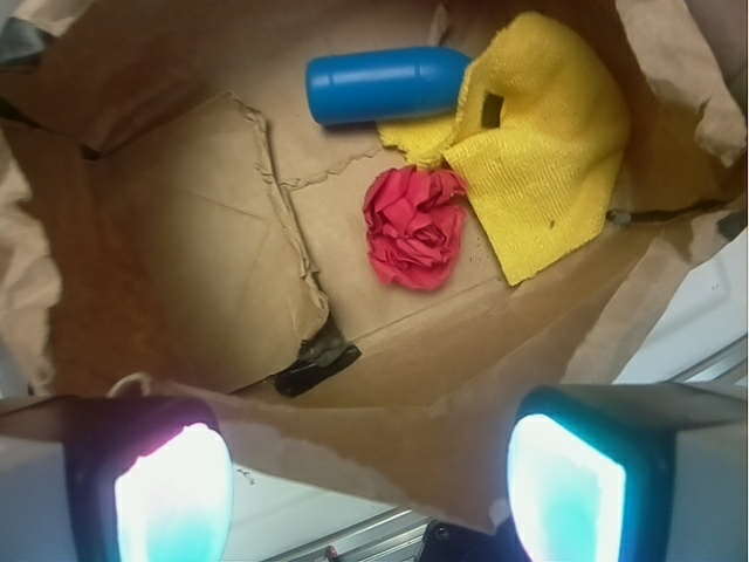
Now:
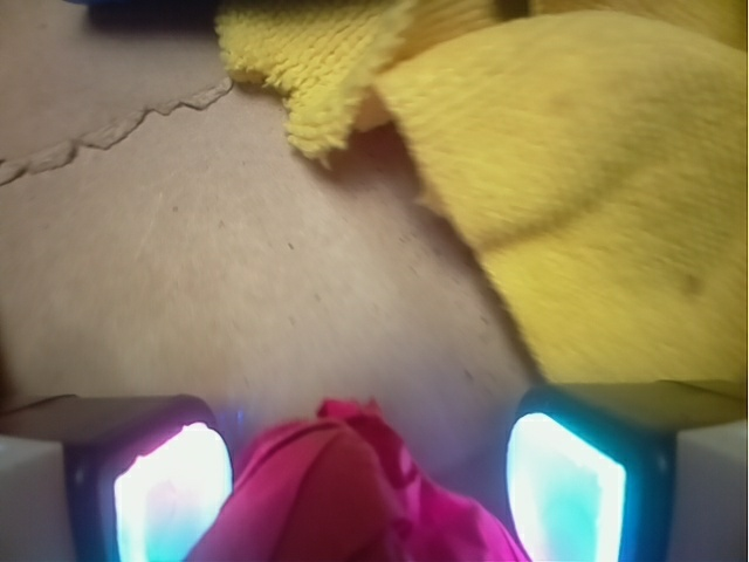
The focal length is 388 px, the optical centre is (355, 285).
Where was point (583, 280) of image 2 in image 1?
[511, 221]
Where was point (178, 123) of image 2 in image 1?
[363, 163]
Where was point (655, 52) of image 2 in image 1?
[530, 146]
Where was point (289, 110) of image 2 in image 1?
[406, 157]
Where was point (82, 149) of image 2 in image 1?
[329, 175]
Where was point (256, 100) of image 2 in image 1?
[392, 153]
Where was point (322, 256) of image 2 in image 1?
hidden
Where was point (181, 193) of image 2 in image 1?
[367, 191]
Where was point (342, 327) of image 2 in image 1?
hidden
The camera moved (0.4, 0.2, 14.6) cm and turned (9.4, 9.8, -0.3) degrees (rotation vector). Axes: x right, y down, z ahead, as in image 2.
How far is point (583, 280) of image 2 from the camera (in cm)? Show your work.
Same point in image 1: (511, 221)
Lens distortion: small
Corrected for the turn = (511, 221) rotated by (-9.4, -9.8, 0.3) degrees = (437, 288)
Parallax in x = 437 − 583 = -146 px
Pixels from centre = 437 − 355 = 82 px
Depth = (focal length × move right − pixels from centre × move ahead) ÷ parallax = (388 × 0.4 − 82 × 14.6) ÷ (-146) = (155.2 − 1197.2) ÷ (-146) = -1042 ÷ (-146) = 7.1 cm
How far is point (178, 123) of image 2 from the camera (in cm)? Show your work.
Same point in image 1: (363, 163)
Lens distortion: small
Corrected for the turn = (363, 163) rotated by (-9.4, -9.8, 0.3) degrees = (297, 229)
Parallax in x = 297 − 178 = 119 px
Pixels from centre = 297 − 355 = -58 px
Depth = (focal length × move right − pixels from centre × move ahead) ÷ parallax = (388 × 0.4 − (-58) × 14.6) ÷ 119 = (155.2 − (-846.8)) ÷ 119 = 1002 ÷ 119 = 8.4 cm
